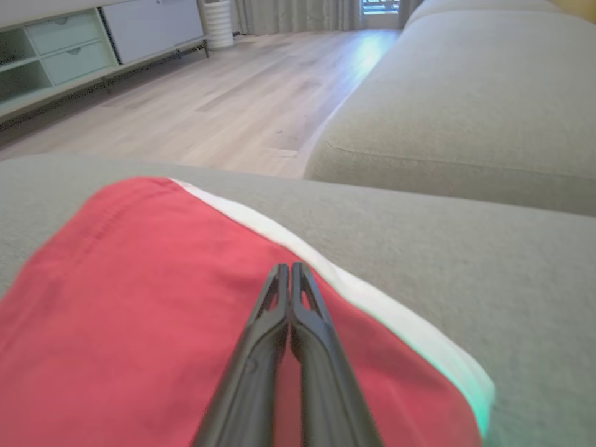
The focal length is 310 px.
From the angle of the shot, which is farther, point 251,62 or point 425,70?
point 251,62

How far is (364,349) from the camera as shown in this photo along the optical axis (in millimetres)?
112

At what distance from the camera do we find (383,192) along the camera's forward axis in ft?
0.830

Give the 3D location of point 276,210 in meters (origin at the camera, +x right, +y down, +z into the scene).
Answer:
(-0.016, -0.009, 0.224)

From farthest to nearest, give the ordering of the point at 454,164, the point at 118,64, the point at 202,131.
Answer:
1. the point at 118,64
2. the point at 202,131
3. the point at 454,164

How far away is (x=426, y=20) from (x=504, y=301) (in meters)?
1.136

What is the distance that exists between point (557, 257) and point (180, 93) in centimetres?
206.8

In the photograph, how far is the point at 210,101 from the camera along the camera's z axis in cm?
170.9

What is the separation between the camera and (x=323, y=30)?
125.73 inches

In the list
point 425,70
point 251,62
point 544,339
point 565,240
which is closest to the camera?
point 544,339

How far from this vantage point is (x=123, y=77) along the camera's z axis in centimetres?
233.9

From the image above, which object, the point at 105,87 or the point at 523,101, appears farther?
the point at 105,87

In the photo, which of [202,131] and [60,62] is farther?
[60,62]

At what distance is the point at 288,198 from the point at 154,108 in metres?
1.770

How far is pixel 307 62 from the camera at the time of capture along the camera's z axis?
7.209ft

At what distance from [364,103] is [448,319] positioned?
0.390 metres

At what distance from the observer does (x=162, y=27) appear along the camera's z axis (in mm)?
2167

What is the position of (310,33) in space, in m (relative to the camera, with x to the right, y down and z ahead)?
(0.121, -1.848, 3.114)

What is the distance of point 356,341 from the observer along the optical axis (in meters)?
0.113

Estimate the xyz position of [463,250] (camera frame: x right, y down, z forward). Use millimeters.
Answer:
(94, 16, 176)

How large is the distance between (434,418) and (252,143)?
4.003 feet

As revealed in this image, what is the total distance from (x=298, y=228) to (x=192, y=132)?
4.381ft

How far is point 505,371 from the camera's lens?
11.4 centimetres
